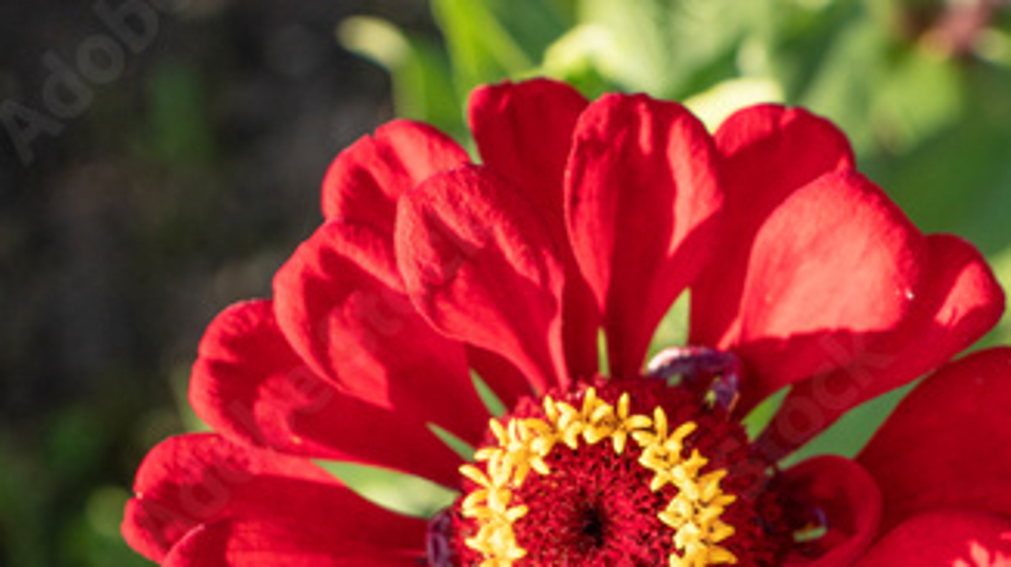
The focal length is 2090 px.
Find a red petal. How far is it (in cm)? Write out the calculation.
Location: (541, 178)
Opposite edges: (513, 85), (593, 373)
Size in pixels = √((593 − 513)² + (373 − 85)²) = 299 px
Real size ≈ 2.7 cm
Depth = focal length × real size ÷ size in pixels = 2090 × 2.7 ÷ 299 = 18.9 cm
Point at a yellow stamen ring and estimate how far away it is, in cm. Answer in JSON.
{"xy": [677, 515], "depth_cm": 18.7}
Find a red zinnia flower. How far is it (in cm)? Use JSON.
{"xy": [621, 528], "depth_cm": 18.9}
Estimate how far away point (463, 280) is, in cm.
17.8
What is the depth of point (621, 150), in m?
0.179
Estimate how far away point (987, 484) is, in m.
0.183
